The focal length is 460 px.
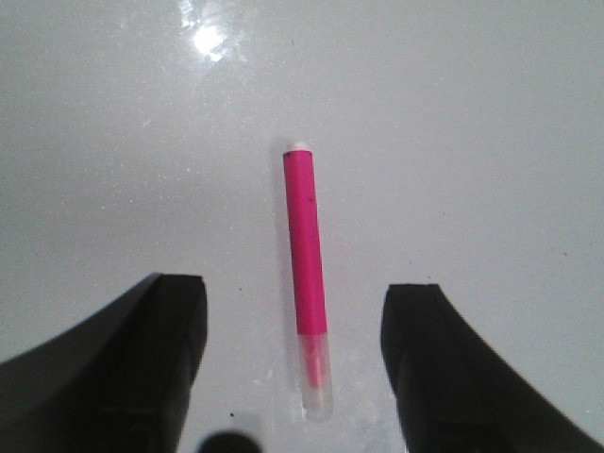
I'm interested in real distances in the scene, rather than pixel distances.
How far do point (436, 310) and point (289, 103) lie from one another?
7.10 inches

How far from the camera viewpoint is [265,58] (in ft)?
0.851

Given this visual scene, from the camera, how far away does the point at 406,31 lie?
0.883ft

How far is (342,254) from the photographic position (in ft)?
0.818

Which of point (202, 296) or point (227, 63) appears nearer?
point (202, 296)

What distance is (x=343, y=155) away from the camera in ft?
0.841

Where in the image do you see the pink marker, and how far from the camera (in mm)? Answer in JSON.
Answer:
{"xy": [306, 245], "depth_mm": 234}

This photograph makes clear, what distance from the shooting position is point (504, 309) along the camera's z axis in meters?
0.253

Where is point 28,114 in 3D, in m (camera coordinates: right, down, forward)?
(-0.143, -0.047, 0.244)

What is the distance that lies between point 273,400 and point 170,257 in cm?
9.0

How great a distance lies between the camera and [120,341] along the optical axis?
84mm

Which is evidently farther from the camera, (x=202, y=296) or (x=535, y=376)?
(x=535, y=376)

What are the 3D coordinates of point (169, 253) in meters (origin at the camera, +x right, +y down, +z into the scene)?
(-0.069, 0.025, 0.241)

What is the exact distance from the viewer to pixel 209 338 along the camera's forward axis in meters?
0.237

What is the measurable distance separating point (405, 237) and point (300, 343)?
8.0 centimetres

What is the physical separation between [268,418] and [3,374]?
0.608 feet

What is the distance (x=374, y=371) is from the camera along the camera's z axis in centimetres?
24.2

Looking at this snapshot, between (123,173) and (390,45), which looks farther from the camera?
(390,45)
